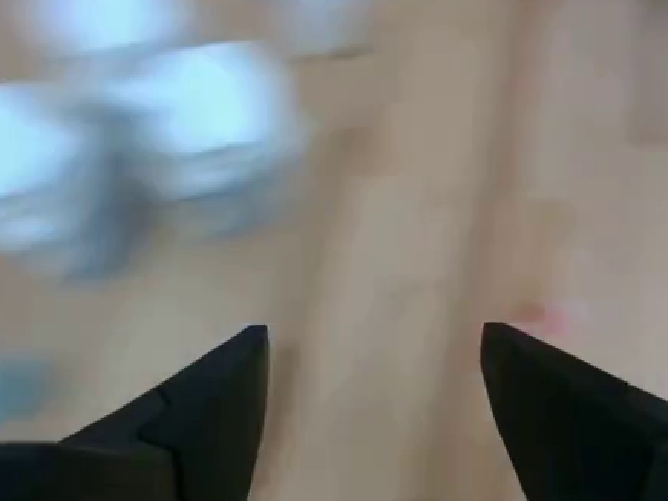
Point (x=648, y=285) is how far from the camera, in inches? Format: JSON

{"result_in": 16.1}

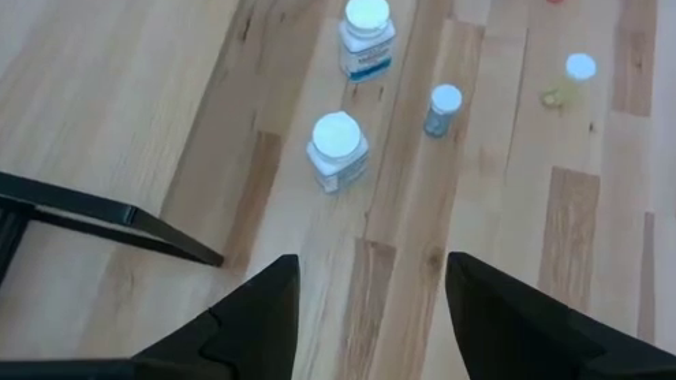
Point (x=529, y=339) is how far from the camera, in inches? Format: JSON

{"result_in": 2.7}

